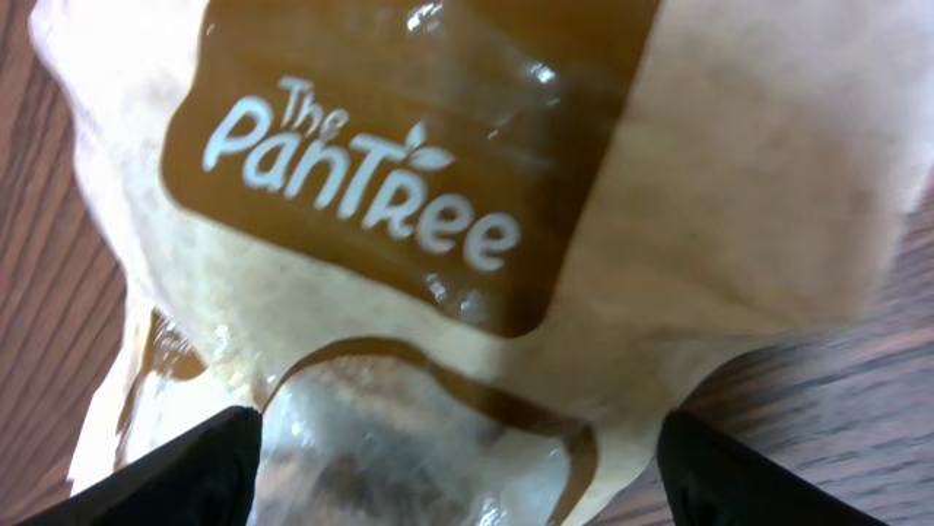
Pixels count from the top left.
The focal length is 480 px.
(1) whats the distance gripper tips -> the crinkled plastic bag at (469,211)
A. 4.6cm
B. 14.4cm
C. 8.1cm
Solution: A.
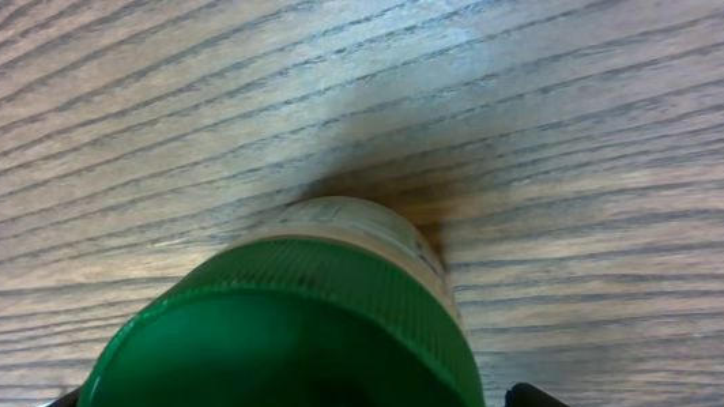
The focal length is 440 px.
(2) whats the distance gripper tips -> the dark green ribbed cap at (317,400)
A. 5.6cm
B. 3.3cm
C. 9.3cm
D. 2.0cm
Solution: B.
